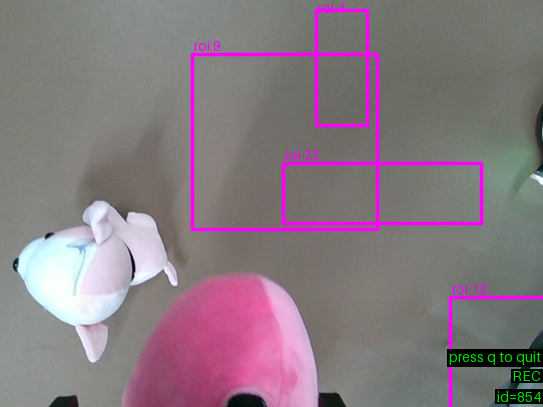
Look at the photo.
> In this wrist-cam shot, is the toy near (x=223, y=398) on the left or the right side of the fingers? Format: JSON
{"answer": "right"}
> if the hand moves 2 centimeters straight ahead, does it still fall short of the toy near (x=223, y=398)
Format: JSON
{"answer": true}
